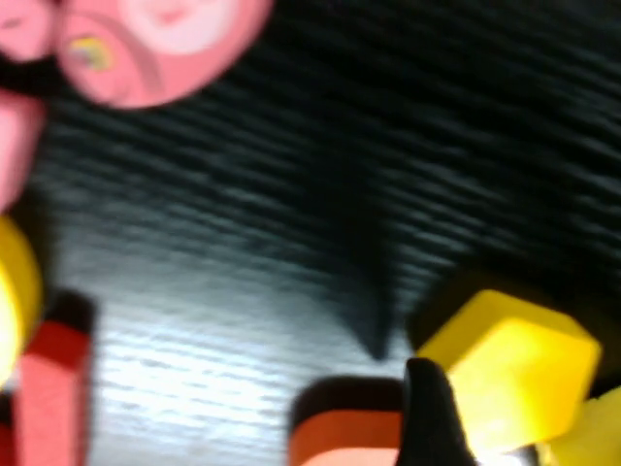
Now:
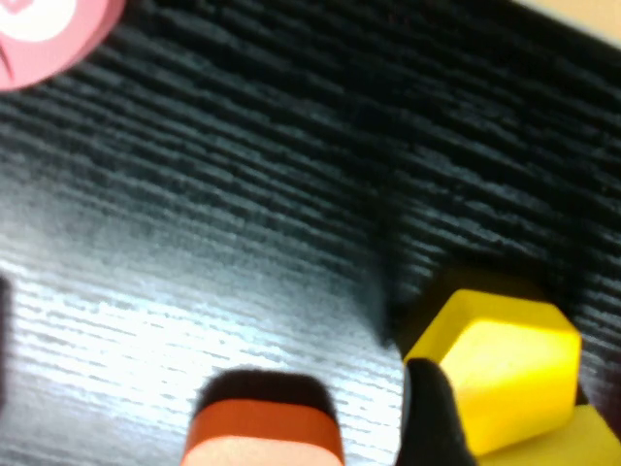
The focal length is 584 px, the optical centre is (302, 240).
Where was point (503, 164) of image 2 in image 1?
[603, 154]
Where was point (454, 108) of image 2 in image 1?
[559, 101]
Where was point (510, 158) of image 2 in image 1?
[610, 148]
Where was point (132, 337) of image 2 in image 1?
[235, 355]
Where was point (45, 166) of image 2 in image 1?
[154, 188]
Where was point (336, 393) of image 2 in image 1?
hidden
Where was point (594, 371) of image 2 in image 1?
out of view
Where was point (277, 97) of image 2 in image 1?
[388, 102]
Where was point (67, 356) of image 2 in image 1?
[169, 381]
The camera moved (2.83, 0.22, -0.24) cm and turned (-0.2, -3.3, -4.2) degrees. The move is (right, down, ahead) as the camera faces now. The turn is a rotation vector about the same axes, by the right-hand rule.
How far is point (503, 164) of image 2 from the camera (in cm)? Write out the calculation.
Match in image 1: (603, 154)
Lens distortion: small
Corrected for the turn = (603, 154) rotated by (0.2, 3.3, 4.2) degrees = (653, 173)
Disparity in x = 653 − 503 = 150 px
Pixels from centre = 653 − 302 = 351 px
Depth = (focal length × move right − pixels from centre × move ahead) / disparity = (584 × 2.83 − 351 × (-0.24)) / 150 = (1652.72 − (-84.24)) / 150 = 1736.96 / 150 = 11.6 cm
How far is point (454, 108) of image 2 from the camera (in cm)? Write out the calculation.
Match in image 1: (559, 101)
Lens distortion: small
Corrected for the turn = (559, 101) rotated by (0.2, 3.3, 4.2) degrees = (610, 116)
Disparity in x = 610 − 454 = 156 px
Pixels from centre = 610 − 302 = 308 px
Depth = (focal length × move right − pixels from centre × move ahead) / disparity = (584 × 2.83 − 308 × (-0.24)) / 156 = (1652.72 − (-73.92)) / 156 = 1726.64 / 156 = 11.1 cm
